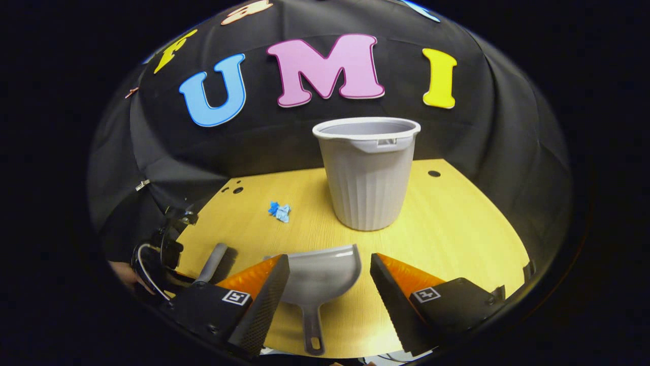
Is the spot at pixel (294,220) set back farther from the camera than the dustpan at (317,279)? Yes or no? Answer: Yes
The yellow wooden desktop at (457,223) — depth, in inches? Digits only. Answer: 11.6
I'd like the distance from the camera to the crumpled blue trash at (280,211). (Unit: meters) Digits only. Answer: 0.440
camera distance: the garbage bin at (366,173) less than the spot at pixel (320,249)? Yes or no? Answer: Yes
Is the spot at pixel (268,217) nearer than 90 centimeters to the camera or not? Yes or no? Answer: Yes
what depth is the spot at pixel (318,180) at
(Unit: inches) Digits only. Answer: 23.7
